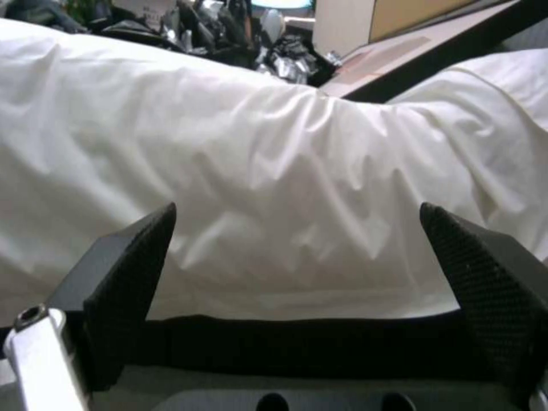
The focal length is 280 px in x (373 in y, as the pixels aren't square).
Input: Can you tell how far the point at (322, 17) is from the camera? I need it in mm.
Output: About 2828 millimeters.
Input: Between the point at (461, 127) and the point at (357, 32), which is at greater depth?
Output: That would be the point at (357, 32).
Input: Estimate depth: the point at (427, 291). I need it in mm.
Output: I'd say 356 millimeters.
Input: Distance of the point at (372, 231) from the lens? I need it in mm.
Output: Somewhere near 346 millimeters.
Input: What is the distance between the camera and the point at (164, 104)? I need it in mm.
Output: The point at (164, 104) sits about 337 millimeters away.
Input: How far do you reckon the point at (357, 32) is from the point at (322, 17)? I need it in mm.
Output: Roughly 792 millimeters in a straight line.
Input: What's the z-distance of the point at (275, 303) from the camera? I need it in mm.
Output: Its depth is about 373 millimeters.
